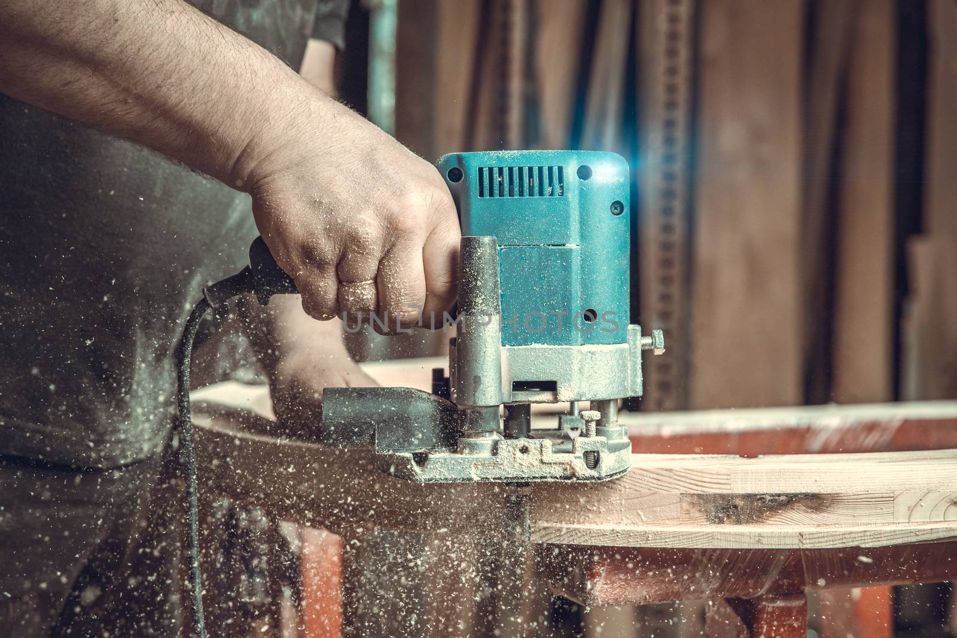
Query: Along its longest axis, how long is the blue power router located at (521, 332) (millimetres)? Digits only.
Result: 225
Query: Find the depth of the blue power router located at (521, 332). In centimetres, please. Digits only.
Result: 70.9
